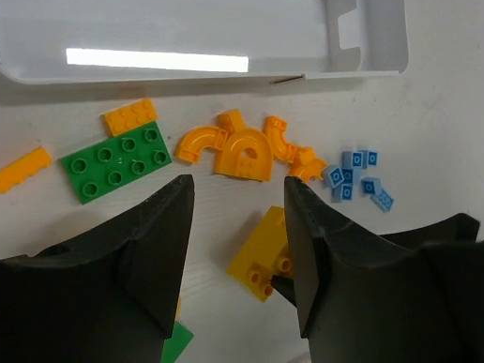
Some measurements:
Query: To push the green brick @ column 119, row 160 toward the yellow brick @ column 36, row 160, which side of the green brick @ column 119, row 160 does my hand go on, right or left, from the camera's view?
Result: right
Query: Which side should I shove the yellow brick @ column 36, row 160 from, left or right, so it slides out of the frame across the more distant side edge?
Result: left
